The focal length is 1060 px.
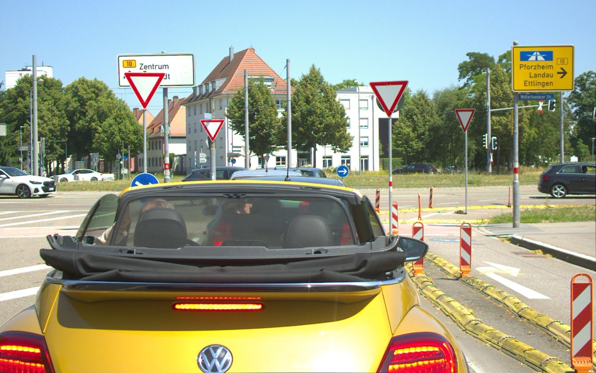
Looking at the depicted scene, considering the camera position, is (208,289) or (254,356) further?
(208,289)

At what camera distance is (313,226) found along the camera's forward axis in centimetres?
467

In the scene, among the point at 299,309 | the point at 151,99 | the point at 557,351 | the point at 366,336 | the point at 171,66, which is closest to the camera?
the point at 299,309

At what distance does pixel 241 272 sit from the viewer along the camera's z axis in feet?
12.4

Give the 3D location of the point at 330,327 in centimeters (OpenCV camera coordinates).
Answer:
(11, 47, 350)

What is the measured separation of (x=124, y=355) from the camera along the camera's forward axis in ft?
11.1

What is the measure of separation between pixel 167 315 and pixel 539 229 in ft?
74.3

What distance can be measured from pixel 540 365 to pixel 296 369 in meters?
5.08

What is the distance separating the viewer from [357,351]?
3.45 metres

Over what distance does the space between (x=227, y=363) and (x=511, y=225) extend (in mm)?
24224

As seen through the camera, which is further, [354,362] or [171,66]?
[171,66]

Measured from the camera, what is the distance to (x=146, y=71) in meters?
25.4

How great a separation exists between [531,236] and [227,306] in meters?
20.0

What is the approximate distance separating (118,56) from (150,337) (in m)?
22.3

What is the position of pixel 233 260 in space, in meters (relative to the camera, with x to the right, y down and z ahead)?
(-0.27, 0.34, 4.66)

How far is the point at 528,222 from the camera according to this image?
27806mm

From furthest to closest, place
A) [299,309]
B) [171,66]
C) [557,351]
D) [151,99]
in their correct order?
1. [171,66]
2. [151,99]
3. [557,351]
4. [299,309]

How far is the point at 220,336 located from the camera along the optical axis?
3.44 m

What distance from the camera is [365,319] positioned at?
11.7 ft

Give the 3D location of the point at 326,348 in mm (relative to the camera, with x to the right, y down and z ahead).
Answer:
(100, 537, 3472)

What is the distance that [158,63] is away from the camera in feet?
83.4

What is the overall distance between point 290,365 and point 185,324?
1.33 feet

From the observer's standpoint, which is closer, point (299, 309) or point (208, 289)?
point (299, 309)
